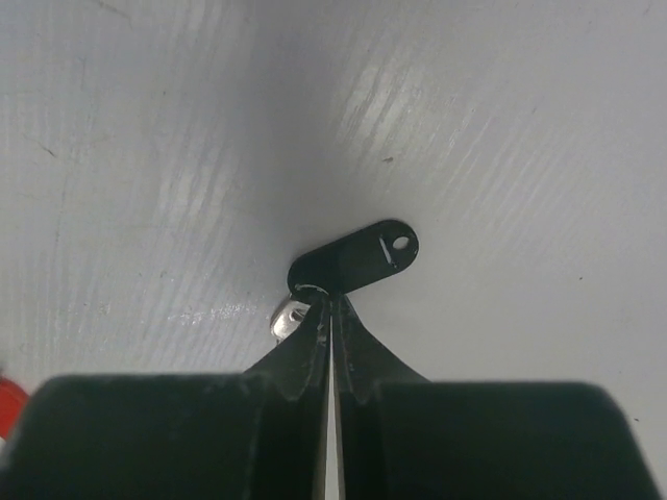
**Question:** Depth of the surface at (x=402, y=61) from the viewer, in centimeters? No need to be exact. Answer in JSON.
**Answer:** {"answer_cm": 11}

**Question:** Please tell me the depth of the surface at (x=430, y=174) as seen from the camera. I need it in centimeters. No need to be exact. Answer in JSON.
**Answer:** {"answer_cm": 13}

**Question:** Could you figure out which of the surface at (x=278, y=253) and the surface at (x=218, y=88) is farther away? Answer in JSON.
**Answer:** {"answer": "surface at (x=278, y=253)"}

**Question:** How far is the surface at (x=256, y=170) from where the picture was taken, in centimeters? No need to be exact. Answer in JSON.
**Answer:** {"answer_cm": 13}

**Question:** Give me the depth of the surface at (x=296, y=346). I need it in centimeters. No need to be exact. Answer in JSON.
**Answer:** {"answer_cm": 9}

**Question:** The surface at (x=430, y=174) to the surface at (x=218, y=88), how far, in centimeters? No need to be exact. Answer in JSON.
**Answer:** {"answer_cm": 7}

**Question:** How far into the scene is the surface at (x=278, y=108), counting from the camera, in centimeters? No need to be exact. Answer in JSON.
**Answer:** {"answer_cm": 12}

